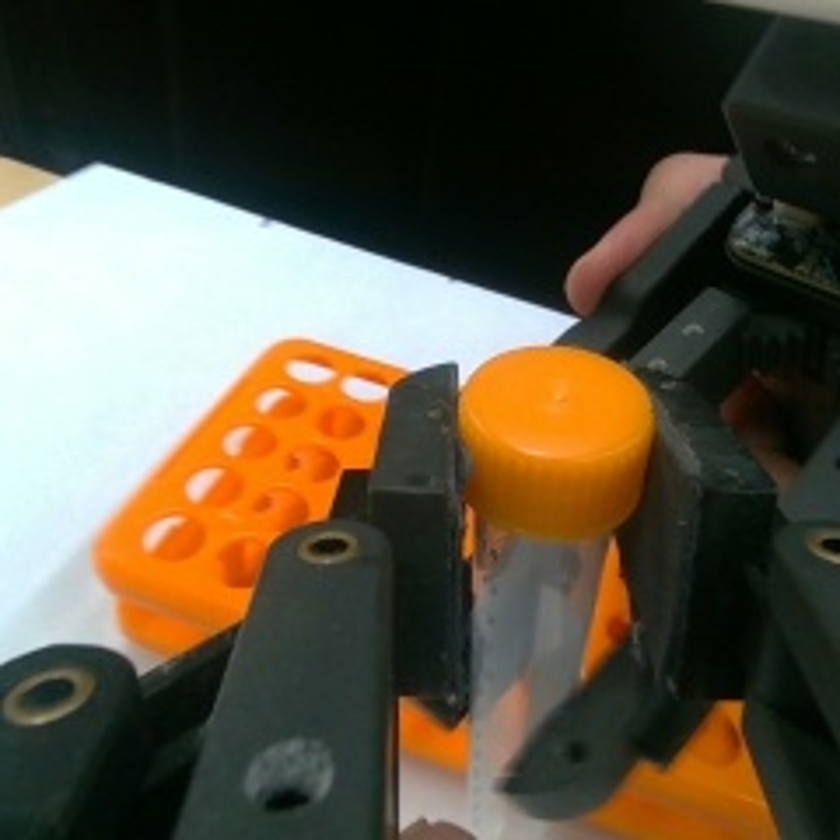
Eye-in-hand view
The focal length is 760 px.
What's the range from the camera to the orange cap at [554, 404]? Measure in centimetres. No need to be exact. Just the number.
9
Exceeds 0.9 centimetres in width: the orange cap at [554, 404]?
yep
